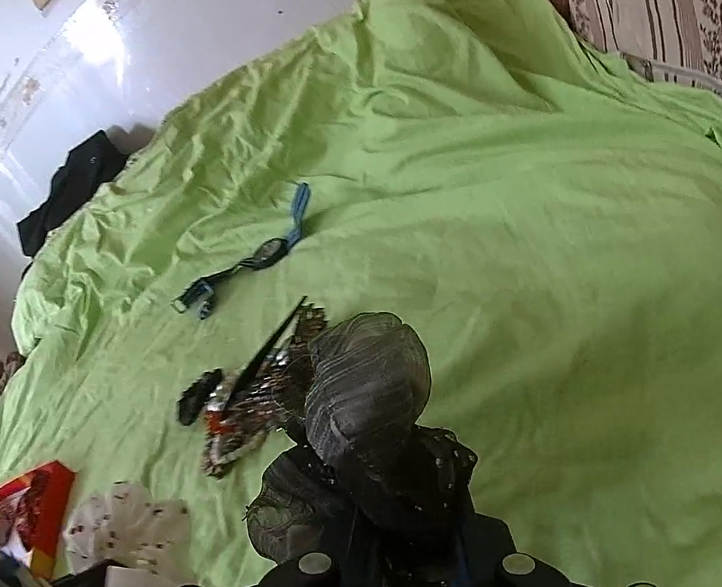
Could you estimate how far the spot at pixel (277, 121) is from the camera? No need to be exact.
20 inches.
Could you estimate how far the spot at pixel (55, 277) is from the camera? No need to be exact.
26 inches.
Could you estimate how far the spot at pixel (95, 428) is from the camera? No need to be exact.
16 inches.
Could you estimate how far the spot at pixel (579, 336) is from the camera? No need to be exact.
8 inches.
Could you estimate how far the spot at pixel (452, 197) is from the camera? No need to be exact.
13 inches.
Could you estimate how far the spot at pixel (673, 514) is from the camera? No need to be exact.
4 inches.
